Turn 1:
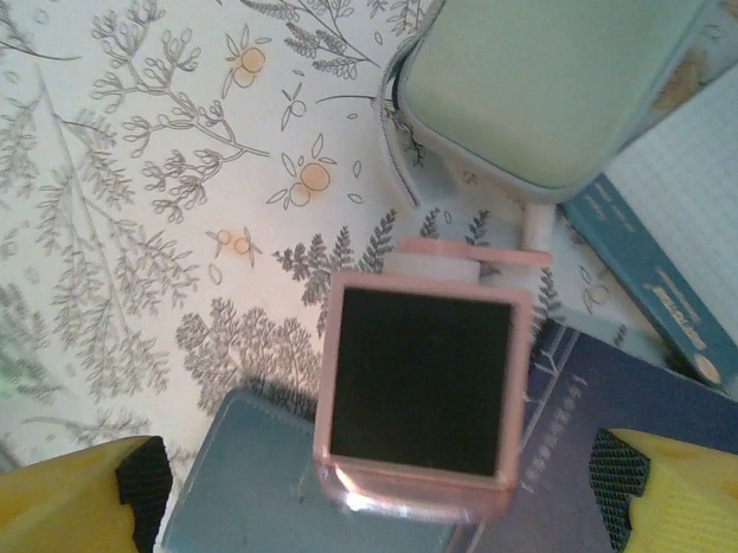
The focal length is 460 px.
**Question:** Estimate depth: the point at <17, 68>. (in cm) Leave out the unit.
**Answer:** 21.4

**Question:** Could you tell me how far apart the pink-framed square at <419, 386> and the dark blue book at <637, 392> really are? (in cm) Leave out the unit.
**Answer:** 10.2

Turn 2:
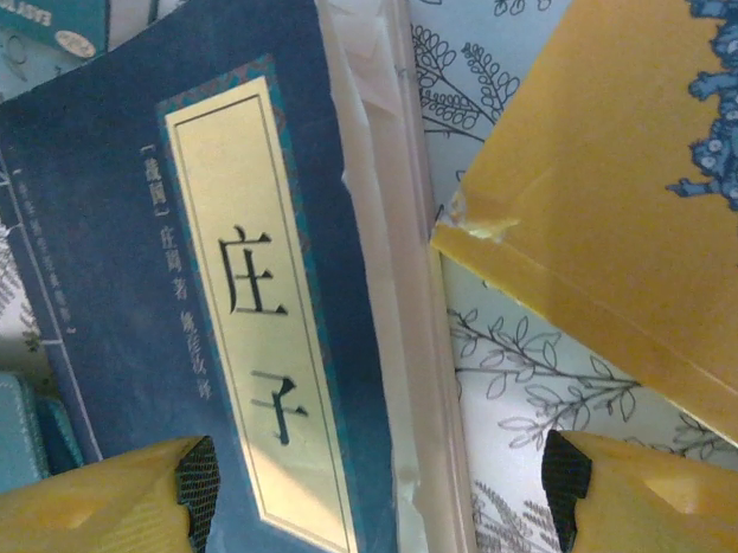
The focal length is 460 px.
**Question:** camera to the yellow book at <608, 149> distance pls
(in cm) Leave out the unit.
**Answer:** 7.2

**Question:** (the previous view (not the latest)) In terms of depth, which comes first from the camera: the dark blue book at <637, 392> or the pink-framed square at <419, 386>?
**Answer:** pink-framed square

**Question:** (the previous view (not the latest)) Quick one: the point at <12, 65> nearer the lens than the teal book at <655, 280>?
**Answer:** No

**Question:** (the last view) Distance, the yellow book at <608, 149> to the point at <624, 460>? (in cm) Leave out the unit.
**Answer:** 5.0

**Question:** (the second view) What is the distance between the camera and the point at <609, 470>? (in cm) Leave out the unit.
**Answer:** 7.1

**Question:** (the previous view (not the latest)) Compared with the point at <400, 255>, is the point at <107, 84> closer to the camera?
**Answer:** No

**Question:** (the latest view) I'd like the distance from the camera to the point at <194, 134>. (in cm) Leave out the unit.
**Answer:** 8.4

